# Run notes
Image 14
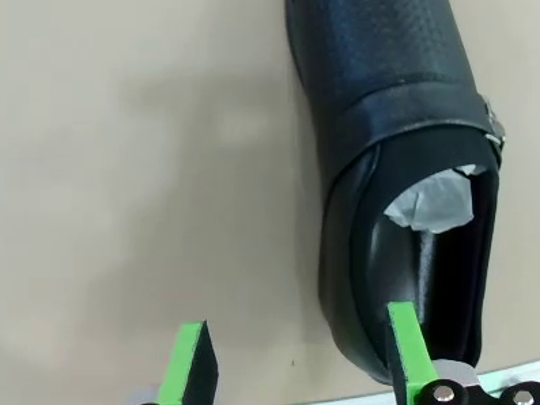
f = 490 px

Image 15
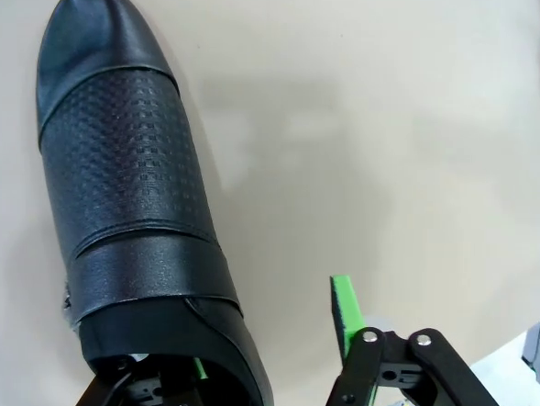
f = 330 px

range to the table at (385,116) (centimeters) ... 19.5
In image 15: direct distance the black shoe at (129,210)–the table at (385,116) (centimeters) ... 15.7
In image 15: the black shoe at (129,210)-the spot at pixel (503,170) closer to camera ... black shoe at (129,210)
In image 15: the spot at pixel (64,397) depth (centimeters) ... 20.5
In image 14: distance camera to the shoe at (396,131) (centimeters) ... 17.8
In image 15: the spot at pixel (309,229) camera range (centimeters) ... 20.3
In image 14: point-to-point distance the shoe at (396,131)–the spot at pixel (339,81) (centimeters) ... 3.9
